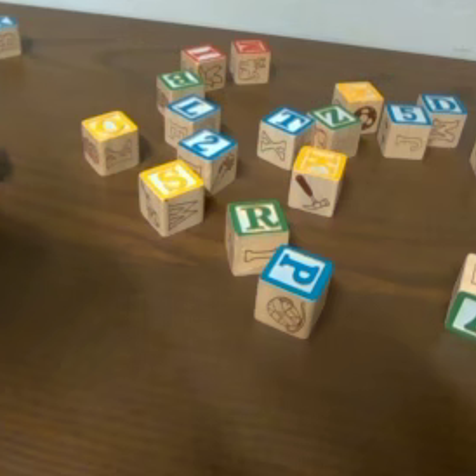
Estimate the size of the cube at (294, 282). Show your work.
Real size ≈ 4.1 cm
Opposite edges: (278, 328), (306, 251)
Size in pixels = sqrt((306 - 278)^2 + (328 - 251)^2) = 82 px
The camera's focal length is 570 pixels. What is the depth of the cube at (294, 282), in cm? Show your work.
Distance = focal length * real size / size in pixels = 570 * 4.1 / 82 = 28.5 cm
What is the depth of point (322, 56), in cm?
57.0
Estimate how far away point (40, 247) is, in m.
0.33
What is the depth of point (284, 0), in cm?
58.6
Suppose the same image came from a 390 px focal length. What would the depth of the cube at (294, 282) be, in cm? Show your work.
Distance = focal length * real size / size in pixels = 390 * 4.1 / 82 = 19.5 cm
